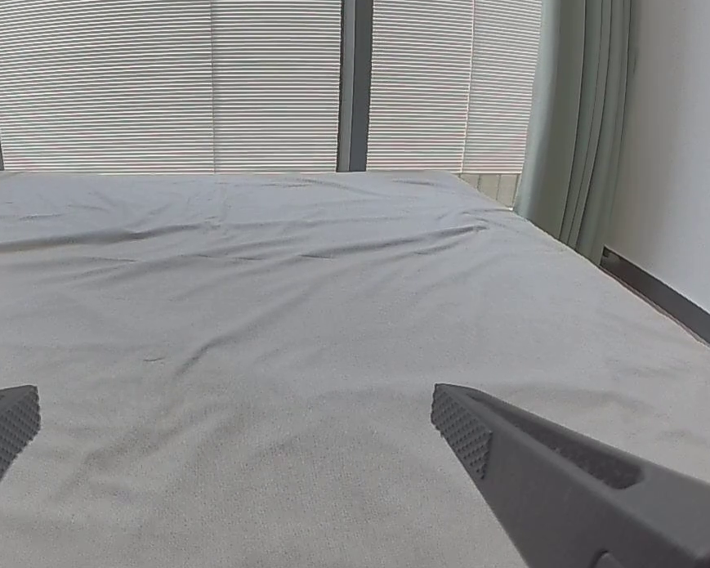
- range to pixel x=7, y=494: 0.32 m
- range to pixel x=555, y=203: 1.63 m
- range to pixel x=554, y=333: 0.68 m
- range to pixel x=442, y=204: 1.22 m
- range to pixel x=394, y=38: 1.35 m
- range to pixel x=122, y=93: 1.26 m
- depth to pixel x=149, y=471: 0.39 m
